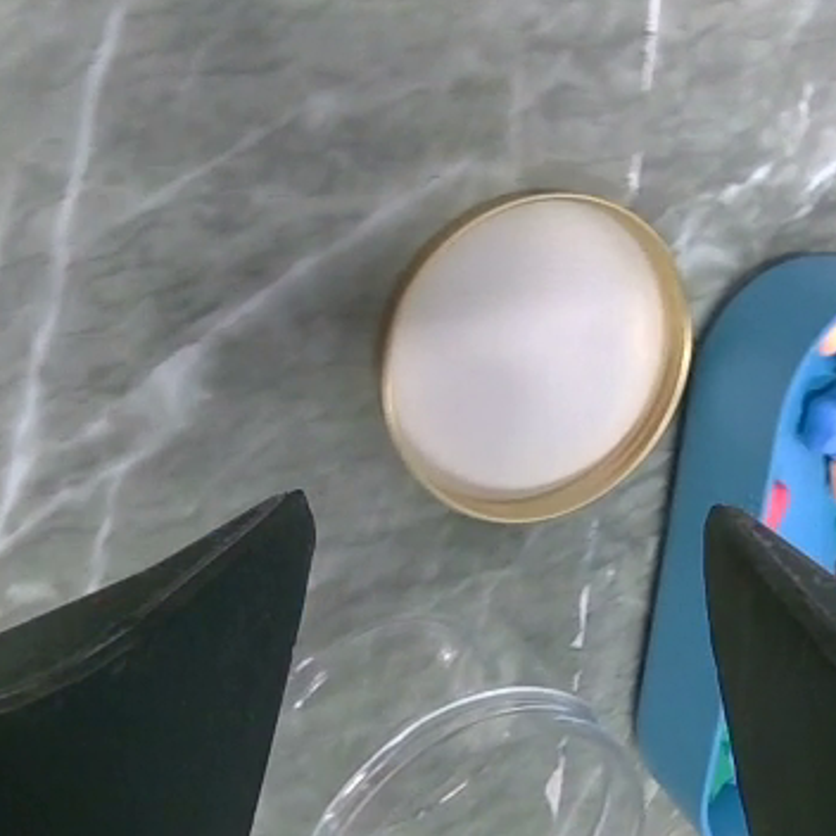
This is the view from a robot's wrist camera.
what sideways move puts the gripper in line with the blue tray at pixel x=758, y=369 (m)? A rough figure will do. 0.06m right
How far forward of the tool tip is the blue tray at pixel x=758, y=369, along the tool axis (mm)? Approximately 79mm
